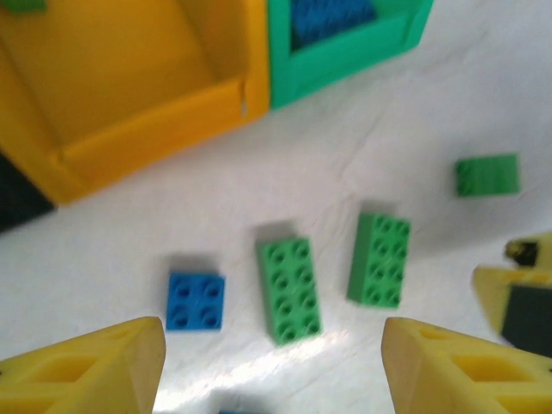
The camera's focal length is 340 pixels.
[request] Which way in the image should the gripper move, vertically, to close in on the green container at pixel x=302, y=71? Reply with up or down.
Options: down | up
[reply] up
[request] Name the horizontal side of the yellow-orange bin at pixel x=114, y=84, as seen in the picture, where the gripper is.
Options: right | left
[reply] right
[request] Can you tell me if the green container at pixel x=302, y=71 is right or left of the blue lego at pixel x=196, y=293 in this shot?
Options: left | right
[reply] right
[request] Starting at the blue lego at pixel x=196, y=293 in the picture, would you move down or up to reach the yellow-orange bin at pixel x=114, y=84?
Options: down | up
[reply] up
